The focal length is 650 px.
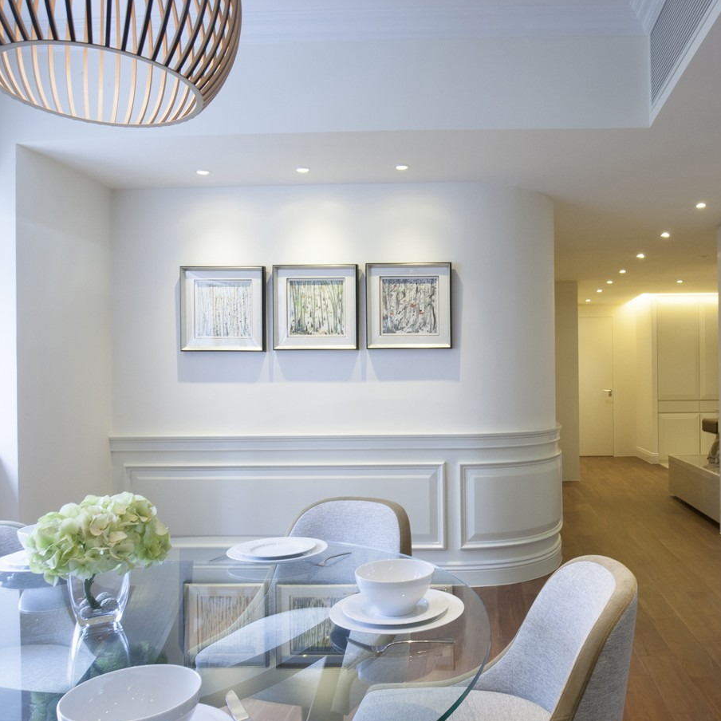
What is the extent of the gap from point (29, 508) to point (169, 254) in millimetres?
1716

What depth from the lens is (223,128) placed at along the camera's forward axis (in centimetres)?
324

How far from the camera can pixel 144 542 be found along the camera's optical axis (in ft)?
4.43

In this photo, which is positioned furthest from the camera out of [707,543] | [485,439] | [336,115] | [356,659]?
[707,543]

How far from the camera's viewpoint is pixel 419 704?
109 centimetres

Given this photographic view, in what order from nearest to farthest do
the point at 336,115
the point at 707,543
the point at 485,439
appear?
the point at 336,115, the point at 485,439, the point at 707,543

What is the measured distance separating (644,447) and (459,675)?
9.02 metres

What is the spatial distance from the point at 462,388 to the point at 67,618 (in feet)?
9.34

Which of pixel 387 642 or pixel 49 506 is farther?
pixel 49 506

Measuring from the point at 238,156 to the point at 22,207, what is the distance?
112 centimetres

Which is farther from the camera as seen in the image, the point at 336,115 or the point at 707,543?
the point at 707,543

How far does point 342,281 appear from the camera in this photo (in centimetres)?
403

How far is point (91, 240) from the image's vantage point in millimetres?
3965

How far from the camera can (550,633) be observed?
4.81 ft

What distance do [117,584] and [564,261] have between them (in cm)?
566

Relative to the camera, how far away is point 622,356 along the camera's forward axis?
32.4ft

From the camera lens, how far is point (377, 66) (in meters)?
3.21

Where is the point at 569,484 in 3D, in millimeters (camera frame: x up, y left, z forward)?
(-1449, -2447, 7390)

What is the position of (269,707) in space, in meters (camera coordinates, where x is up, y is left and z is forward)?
(-0.58, 0.15, 1.06)

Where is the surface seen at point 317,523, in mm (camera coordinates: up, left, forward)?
(-612, 161, 2408)

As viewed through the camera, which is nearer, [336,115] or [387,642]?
[387,642]

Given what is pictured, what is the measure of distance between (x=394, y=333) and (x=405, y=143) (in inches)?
45.6

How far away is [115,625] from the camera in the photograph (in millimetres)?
1394
